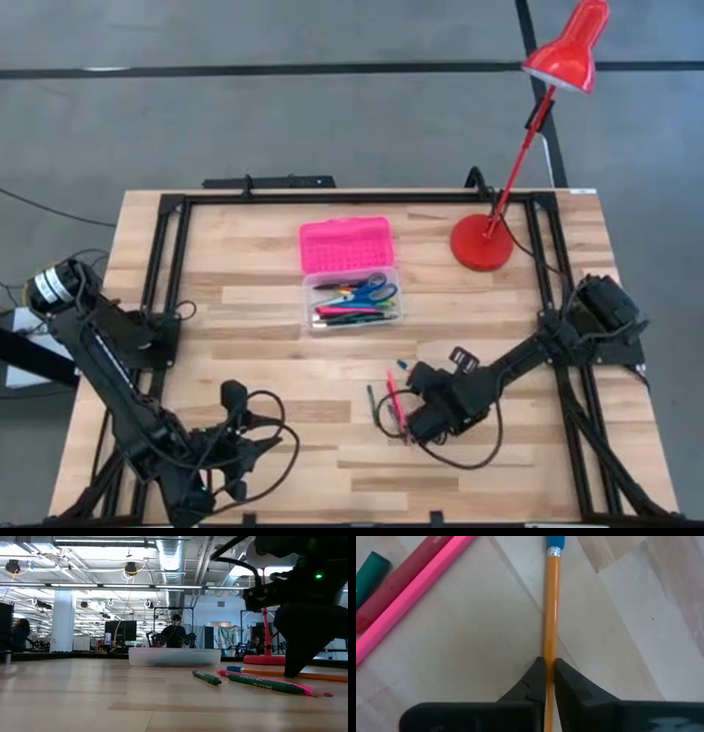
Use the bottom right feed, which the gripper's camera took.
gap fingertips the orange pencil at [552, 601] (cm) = 4.1
